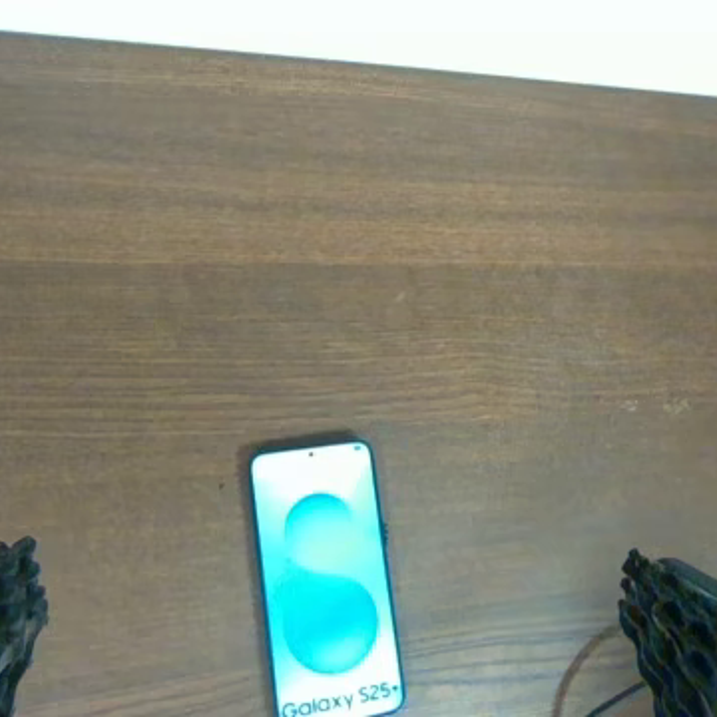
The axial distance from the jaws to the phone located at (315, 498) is 9.3 in.
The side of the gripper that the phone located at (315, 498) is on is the left.
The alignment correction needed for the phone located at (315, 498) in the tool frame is 0.7 in left and 6.7 in down.
